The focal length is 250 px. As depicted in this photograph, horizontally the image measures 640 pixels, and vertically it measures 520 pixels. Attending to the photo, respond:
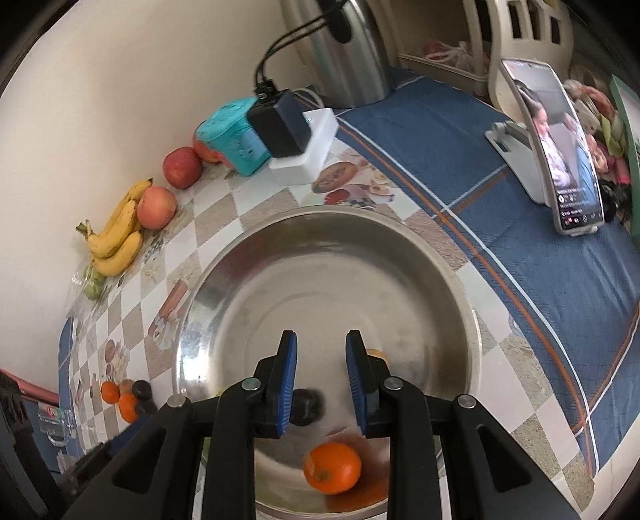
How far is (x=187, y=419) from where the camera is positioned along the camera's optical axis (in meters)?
0.06

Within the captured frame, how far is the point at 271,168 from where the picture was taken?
0.25 meters

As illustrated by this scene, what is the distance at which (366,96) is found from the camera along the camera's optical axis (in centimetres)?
28.6

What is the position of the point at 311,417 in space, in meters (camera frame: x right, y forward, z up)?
(-0.005, 0.148, -0.097)

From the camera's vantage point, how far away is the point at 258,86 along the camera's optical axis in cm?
17.2

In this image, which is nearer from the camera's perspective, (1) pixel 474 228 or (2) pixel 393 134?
(1) pixel 474 228

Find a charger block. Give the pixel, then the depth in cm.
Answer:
(300,148), 22.9 cm

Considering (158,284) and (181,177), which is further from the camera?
(181,177)

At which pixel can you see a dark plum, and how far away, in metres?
(308,404), 0.150 metres

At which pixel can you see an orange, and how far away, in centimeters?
(332, 467), 11.1 centimeters

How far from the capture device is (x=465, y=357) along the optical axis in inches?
4.47

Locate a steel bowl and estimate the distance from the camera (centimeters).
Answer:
(248, 288), 22.3 centimeters

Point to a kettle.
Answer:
(344, 52)

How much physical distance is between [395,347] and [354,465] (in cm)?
8.5

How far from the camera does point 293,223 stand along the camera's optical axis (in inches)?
7.93

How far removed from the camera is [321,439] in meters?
0.15

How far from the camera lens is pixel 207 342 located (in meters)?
0.21

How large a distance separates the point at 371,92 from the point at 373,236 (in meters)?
0.27

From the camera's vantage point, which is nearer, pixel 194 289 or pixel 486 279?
pixel 486 279

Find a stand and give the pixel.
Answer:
[522,162]

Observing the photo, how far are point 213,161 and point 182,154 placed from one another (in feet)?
0.19

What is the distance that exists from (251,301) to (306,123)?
195 mm

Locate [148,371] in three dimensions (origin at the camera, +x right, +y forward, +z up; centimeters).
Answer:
(-21.7, 24.1, -12.3)
